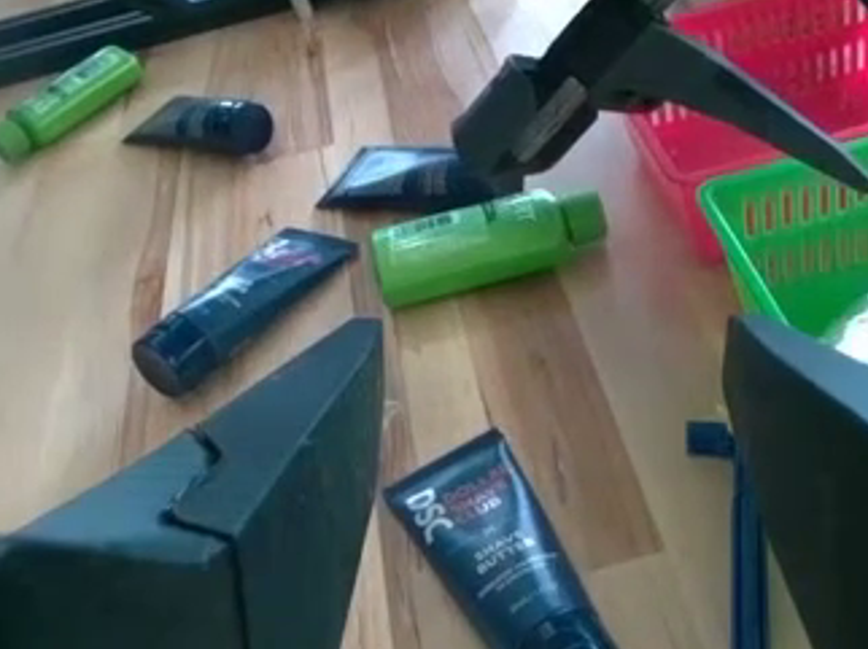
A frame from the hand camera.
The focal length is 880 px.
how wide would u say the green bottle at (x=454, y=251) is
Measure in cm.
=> 3.2 centimetres
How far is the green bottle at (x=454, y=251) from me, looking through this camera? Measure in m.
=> 0.355 metres
